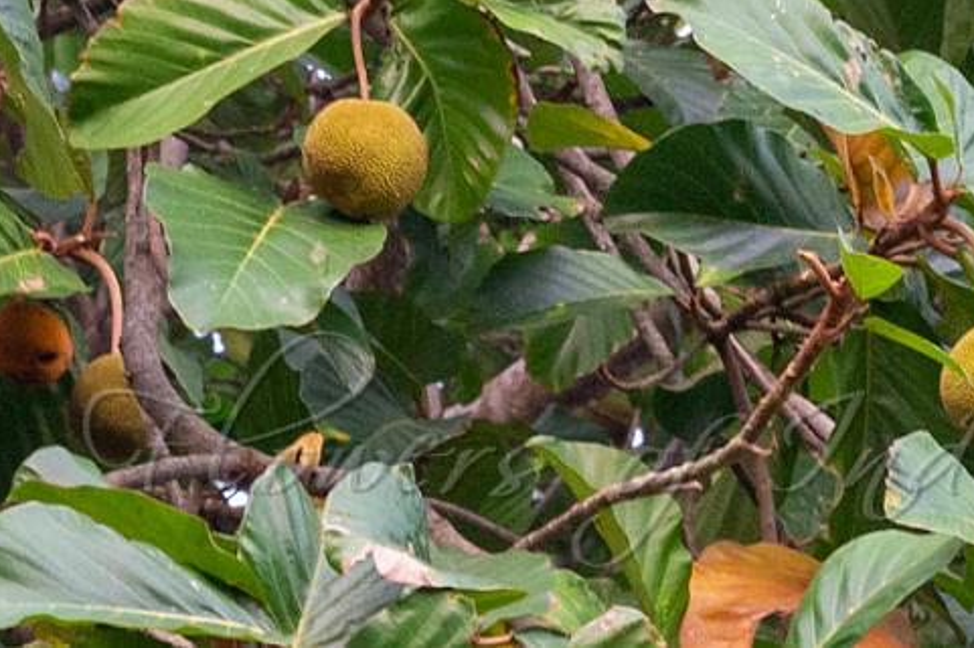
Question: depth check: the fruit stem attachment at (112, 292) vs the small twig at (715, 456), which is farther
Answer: My answer is the fruit stem attachment.

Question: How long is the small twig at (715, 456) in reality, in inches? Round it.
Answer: Maybe 8 in.

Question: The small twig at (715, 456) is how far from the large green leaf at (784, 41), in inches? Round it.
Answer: Around 9 in, point to point.

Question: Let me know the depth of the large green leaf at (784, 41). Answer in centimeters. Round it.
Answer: It's about 169 cm away.

